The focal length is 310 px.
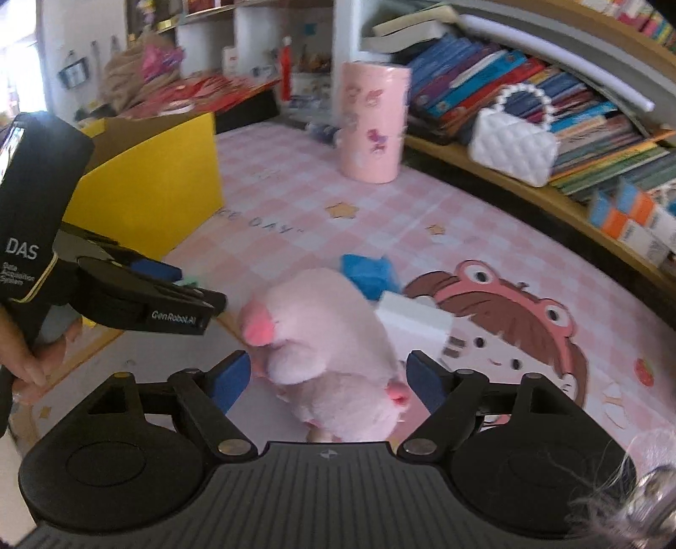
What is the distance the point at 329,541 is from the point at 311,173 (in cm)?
44.2

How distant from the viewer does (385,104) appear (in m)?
0.340

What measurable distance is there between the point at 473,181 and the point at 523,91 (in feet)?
0.548

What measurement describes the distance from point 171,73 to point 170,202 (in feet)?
3.089

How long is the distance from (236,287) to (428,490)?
0.244 meters

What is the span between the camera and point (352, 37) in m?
0.402

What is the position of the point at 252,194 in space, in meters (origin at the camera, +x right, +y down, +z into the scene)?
(-0.092, -0.109, 0.383)

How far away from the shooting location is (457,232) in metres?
0.342

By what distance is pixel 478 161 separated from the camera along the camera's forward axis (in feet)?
1.295

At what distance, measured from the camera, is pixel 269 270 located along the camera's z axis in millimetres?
284

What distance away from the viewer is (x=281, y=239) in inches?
12.46

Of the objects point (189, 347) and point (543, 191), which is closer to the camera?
point (189, 347)

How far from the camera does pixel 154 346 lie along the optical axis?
217 mm

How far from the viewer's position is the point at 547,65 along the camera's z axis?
0.964 ft

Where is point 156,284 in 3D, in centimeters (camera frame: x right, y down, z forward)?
(-9.3, 0.2, 15.7)

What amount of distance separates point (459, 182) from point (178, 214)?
1.283 feet

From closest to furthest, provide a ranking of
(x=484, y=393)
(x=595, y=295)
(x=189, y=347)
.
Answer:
(x=484, y=393)
(x=189, y=347)
(x=595, y=295)

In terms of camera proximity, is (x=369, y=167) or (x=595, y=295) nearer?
(x=595, y=295)

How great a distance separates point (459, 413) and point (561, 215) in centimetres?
42.2

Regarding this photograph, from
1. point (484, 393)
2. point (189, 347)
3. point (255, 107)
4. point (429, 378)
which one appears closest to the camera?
point (484, 393)

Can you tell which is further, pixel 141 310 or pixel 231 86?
pixel 231 86

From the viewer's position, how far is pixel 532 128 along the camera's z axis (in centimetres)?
32.8

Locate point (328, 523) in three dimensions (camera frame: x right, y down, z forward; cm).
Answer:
(0.0, 3.7, 3.8)
